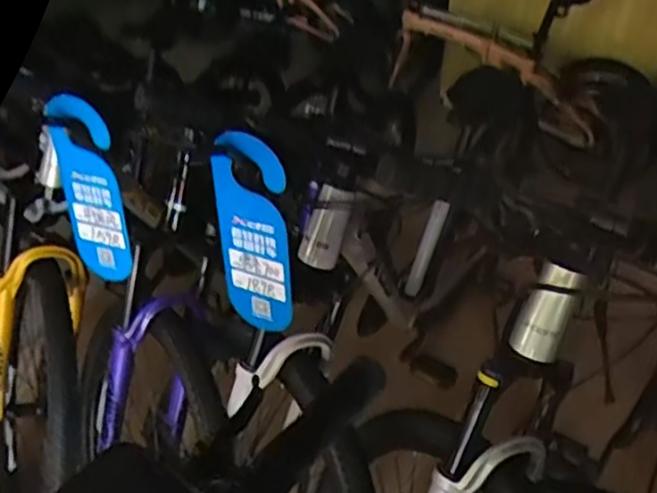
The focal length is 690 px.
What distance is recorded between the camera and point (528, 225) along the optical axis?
2.033 feet

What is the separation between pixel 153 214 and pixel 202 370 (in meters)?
0.474

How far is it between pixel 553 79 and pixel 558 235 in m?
1.926

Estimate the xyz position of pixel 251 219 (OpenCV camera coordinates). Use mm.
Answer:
(-88, -31, 780)

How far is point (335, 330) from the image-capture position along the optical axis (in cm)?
110.6

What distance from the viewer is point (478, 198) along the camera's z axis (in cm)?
62.6

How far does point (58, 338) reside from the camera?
1121 millimetres

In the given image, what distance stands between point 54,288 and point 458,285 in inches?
33.59

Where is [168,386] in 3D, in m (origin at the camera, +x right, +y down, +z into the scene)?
(-0.288, 0.251, 1.233)

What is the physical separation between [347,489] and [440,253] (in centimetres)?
68.8

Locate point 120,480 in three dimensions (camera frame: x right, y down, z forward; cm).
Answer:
(-10.4, 11.7, 34.2)

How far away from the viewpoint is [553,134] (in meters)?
2.519

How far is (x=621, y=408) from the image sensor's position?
1608mm

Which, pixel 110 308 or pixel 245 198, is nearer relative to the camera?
pixel 245 198

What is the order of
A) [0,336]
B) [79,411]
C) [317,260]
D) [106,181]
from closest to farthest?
[106,181] < [317,260] < [79,411] < [0,336]

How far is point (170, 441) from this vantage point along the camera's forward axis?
125.7cm

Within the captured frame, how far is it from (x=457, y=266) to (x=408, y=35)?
1.615 metres

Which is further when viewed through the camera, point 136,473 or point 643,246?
point 643,246

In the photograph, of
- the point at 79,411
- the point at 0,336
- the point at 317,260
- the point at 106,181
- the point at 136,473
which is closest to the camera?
the point at 136,473

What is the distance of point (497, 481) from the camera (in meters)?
0.863

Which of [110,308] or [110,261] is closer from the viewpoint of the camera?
[110,261]

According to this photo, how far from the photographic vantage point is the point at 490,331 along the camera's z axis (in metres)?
1.637

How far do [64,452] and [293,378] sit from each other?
0.388m
